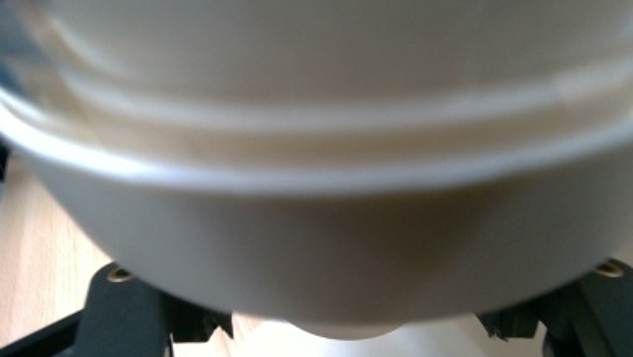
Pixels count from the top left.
Looking through the camera, the point at (36, 279) is about 24cm away.
From where the picture was taken, the point at (57, 308) is about 22cm away.
From the lens, the point at (575, 330) is about 7cm away.
Relative to the camera, the point at (436, 330) sits at a depth of 17cm.
